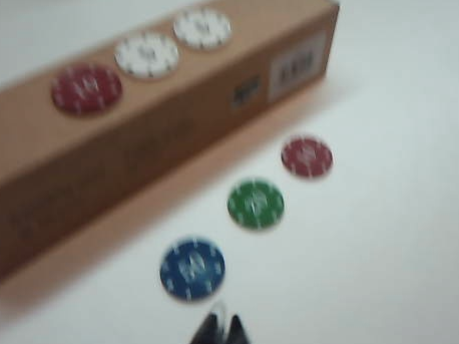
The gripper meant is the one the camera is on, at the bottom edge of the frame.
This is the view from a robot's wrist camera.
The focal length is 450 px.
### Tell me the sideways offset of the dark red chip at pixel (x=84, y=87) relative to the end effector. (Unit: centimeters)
9.8 to the left

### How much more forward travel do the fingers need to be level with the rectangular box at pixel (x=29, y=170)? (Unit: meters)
0.132

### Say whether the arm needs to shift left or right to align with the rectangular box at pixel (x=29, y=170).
left

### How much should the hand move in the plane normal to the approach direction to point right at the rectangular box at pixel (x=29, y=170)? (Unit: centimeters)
11.2 to the left, 4.1 down

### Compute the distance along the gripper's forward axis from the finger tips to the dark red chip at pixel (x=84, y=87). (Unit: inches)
7.3

